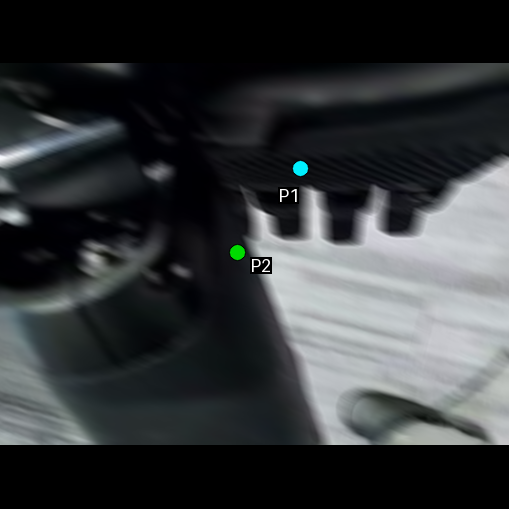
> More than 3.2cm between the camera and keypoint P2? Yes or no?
Yes.
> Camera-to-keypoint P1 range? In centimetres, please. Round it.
About 7cm.
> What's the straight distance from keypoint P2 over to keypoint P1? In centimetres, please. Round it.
About 2cm.
